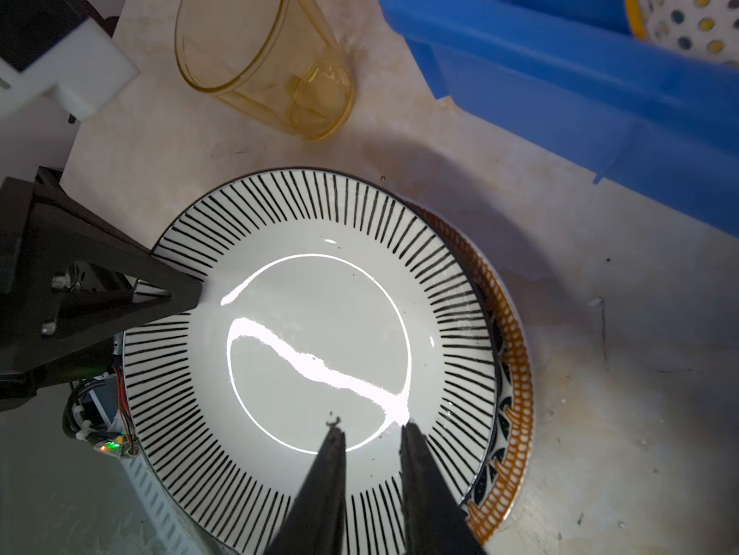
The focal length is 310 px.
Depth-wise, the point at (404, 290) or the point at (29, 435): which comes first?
the point at (404, 290)
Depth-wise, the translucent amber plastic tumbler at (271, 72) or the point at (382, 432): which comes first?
the translucent amber plastic tumbler at (271, 72)
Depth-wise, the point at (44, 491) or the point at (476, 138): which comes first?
the point at (476, 138)
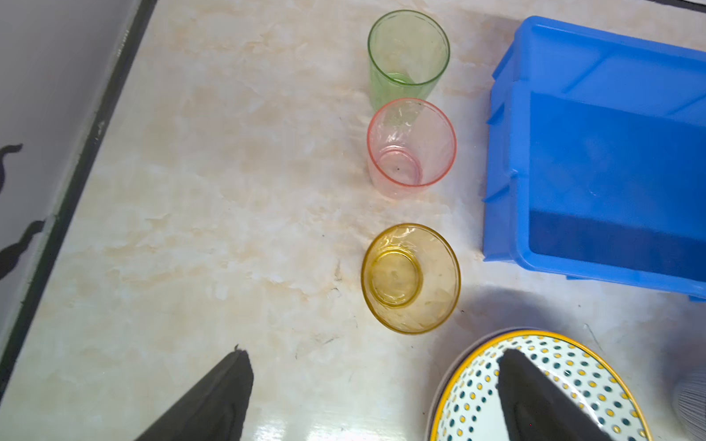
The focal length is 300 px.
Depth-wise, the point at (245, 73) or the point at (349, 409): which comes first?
the point at (349, 409)
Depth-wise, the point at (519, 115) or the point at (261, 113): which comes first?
the point at (519, 115)
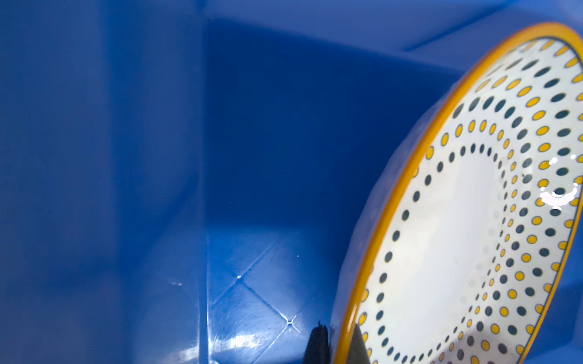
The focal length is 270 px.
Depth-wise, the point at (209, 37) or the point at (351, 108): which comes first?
the point at (209, 37)
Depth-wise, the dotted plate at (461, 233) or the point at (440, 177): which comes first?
the point at (440, 177)
